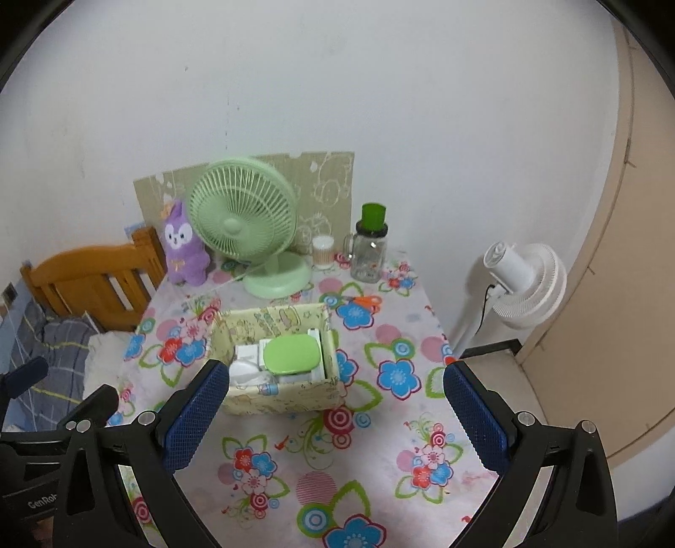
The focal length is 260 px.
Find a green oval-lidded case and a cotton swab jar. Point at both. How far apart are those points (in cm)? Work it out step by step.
Green oval-lidded case: at (291, 355), depth ≈ 40.0 cm
Cotton swab jar: at (323, 252), depth ≈ 63.0 cm
Gap across the image ≈ 19.9 cm
Depth gap = 63.0 - 40.0 = 23.0 cm
Total distance = √(gap across the image² + depth gap²) = √(19.9² + 23.0²) = 30.4 cm
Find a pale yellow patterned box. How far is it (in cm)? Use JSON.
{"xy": [236, 403], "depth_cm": 33.1}
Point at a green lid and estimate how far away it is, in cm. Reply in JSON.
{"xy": [373, 216], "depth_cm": 52.1}
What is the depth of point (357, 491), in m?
0.285
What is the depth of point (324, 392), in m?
0.339
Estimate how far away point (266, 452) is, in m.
0.327
